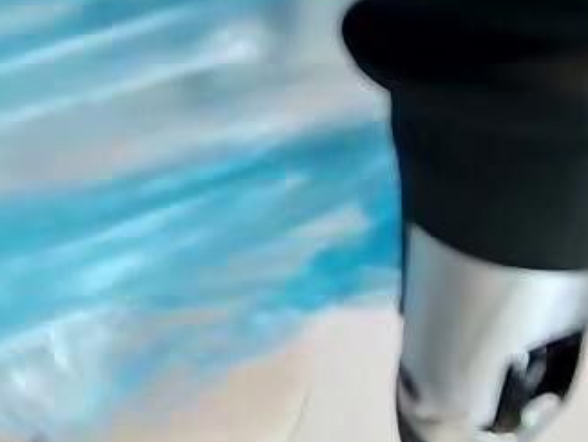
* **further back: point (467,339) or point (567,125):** point (467,339)
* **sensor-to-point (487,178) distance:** 13 centimeters
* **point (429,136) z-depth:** 13 centimeters
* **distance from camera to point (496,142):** 12 centimeters
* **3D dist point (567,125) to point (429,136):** 3 centimeters
